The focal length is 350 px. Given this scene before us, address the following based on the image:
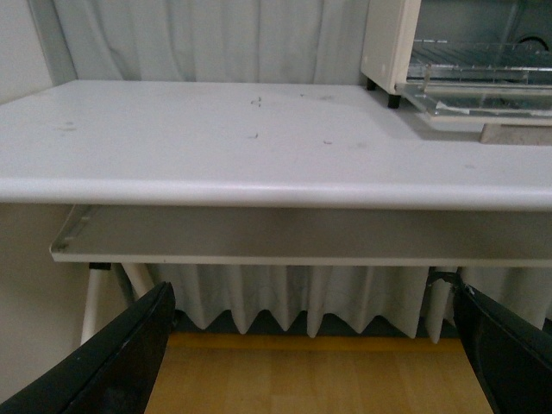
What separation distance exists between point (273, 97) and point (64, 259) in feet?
1.41

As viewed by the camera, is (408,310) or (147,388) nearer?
(147,388)

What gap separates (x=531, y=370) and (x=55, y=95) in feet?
2.40

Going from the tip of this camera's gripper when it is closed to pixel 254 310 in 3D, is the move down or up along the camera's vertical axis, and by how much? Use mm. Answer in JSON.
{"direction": "down", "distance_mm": 242}

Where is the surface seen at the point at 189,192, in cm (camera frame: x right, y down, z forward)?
(-8.3, -1.8, 33.1)

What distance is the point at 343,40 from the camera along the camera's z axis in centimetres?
64.9

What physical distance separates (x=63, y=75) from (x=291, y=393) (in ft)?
2.87

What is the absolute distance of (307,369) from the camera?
88.4 centimetres

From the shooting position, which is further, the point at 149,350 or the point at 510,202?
the point at 510,202

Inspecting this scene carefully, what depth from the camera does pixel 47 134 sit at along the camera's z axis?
17.85 inches

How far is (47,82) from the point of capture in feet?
2.08

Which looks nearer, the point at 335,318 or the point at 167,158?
the point at 167,158

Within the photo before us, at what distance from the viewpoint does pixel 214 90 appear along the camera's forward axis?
0.64 m

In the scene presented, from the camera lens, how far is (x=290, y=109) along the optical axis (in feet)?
1.83

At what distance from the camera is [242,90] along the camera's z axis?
2.137 feet

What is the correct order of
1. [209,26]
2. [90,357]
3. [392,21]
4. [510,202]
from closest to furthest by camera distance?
1. [90,357]
2. [510,202]
3. [392,21]
4. [209,26]

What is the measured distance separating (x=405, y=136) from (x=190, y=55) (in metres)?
0.46

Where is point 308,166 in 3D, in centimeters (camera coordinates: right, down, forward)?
(3.5, -4.9, 37.3)

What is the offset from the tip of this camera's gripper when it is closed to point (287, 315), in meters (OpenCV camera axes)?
(0.023, 0.253, 0.812)

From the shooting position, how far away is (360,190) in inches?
13.13

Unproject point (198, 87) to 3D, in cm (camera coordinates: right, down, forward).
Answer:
(-14.9, -24.1, 66.4)

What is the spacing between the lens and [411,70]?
526 millimetres

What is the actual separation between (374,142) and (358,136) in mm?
27

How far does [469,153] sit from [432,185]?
10.1cm

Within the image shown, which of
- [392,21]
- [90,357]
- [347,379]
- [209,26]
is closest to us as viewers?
[90,357]

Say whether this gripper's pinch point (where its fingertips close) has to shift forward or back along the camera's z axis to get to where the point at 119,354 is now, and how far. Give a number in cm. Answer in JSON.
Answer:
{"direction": "back", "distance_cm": 3.0}

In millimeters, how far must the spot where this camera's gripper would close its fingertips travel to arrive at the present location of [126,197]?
280
